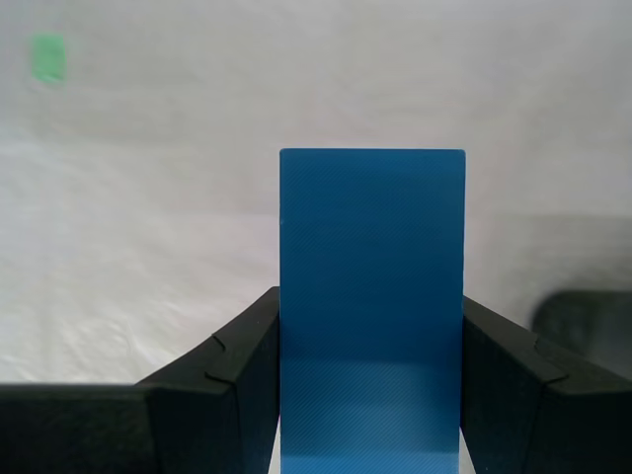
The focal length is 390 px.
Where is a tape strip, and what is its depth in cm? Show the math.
Pixel: (371, 217)
Endpoints: (280, 311), (461, 311)
Span in the image = 461 - 280 = 181 px
Actual span ≈ 4.0 cm
Distance from the camera = focal length · actual span / span in the image = 390 · 4.0 / 181 = 8.6 cm
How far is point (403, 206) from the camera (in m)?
0.09
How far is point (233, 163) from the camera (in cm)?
22.5
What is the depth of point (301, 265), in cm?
8.7
